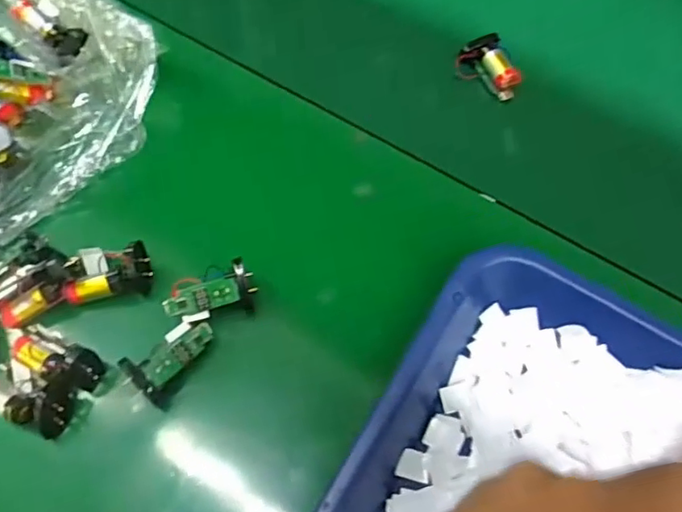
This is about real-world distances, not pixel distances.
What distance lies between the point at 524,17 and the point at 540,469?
1.593 feet

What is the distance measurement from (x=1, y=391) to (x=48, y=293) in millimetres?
59

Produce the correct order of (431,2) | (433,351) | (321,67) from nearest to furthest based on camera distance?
(433,351)
(431,2)
(321,67)

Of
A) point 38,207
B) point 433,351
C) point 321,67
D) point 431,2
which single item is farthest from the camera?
point 321,67

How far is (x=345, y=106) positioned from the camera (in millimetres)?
722

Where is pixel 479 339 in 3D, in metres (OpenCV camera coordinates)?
(0.084, 0.050, 0.352)

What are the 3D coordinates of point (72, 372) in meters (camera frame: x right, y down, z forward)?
(-0.149, 0.064, 0.308)

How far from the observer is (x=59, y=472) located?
12.42 inches

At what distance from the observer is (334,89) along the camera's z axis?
0.73 metres

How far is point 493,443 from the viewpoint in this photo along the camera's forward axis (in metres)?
0.33

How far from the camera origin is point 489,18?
1.931ft

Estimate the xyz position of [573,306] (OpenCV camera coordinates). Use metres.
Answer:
(0.137, 0.030, 0.344)

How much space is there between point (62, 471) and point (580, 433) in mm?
292

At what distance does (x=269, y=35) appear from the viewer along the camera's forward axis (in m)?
0.77

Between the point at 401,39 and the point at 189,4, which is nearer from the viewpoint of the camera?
the point at 401,39

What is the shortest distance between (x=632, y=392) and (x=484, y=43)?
0.27 meters

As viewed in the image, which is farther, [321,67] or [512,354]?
[321,67]

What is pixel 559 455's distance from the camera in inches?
12.71

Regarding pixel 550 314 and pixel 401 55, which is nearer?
pixel 550 314

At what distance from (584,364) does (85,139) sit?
1.138 feet

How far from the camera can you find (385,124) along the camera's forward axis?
0.69 meters

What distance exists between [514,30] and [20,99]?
0.45 m

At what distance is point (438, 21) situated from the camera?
2.087 feet
